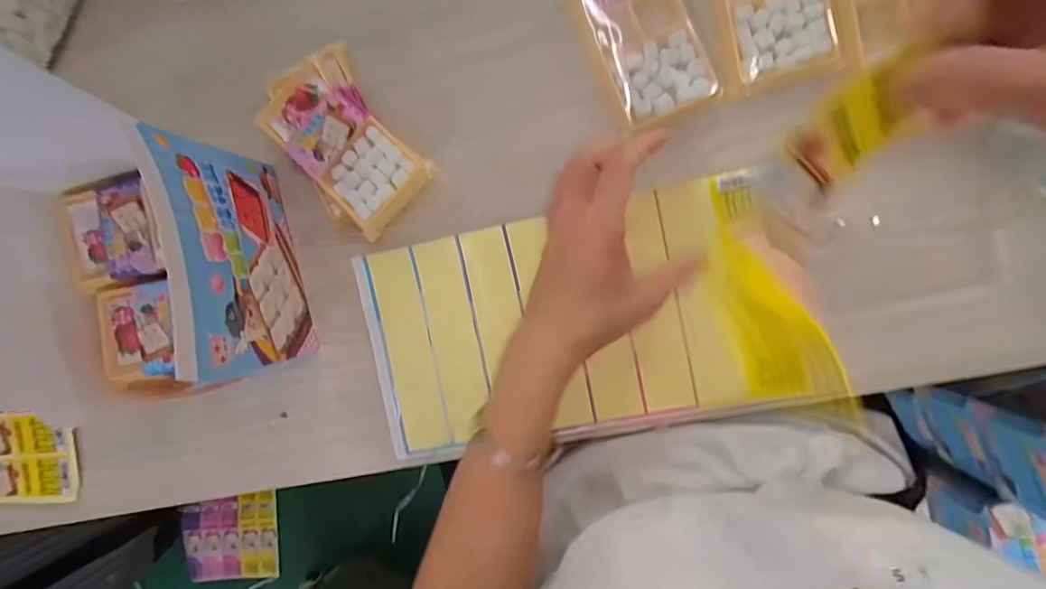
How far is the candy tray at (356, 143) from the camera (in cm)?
40.8
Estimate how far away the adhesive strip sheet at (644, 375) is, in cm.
40.2
